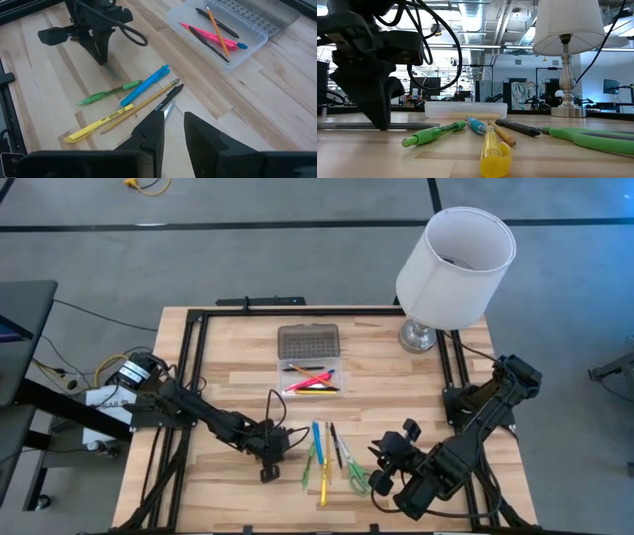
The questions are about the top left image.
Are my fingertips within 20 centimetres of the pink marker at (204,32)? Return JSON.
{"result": false}
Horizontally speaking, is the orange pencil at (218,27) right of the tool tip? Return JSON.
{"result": true}
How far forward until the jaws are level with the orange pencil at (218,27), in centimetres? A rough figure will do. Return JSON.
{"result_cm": 33}
